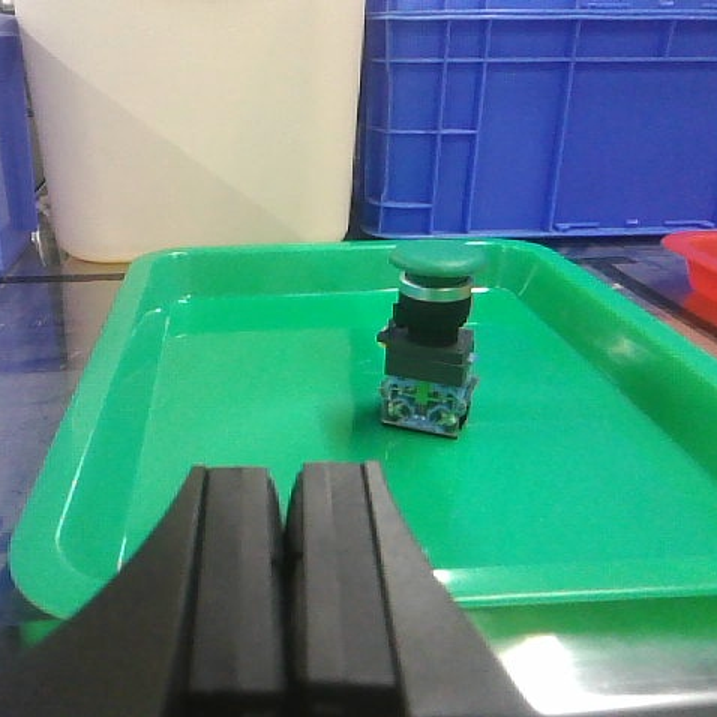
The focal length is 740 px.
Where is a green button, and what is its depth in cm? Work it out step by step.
Location: (422, 258)
Edge pixels: (390, 259), (485, 259)
Span in pixels = 485 − 390 = 95 px
True span ≈ 3.5 cm
Depth = focal length × true span ÷ span in pixels = 740 × 3.5 ÷ 95 = 27.3 cm
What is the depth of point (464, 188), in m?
0.56
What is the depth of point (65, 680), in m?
0.07
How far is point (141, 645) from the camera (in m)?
0.07
